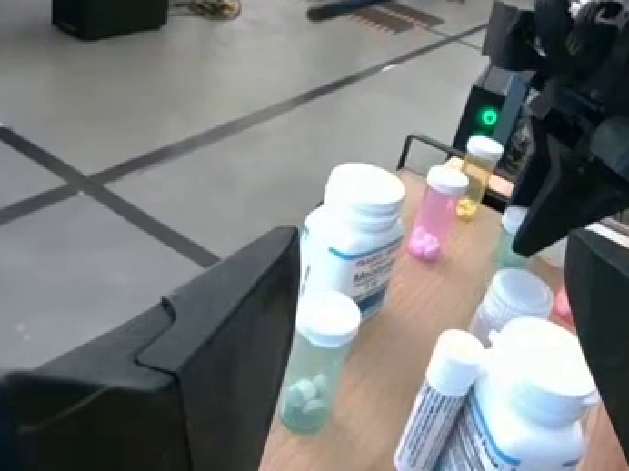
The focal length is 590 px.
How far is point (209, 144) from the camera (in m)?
2.436
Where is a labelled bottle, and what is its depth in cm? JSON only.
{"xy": [486, 150], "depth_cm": 44.3}
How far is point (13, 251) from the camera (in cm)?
164.1
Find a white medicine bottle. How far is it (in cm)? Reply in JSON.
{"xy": [353, 230], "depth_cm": 29.5}
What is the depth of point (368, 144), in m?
2.802
